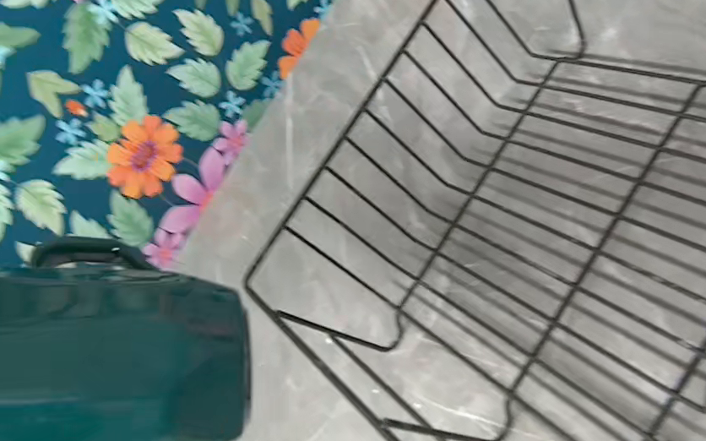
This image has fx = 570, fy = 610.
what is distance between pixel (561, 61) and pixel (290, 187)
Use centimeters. 30.2 centimeters
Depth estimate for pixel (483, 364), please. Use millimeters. 406 millimeters
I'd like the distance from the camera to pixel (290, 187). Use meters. 0.636 meters
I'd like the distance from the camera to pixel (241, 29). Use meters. 0.779 meters
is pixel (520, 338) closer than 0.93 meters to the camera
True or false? True
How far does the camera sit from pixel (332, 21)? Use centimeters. 74.3 centimeters
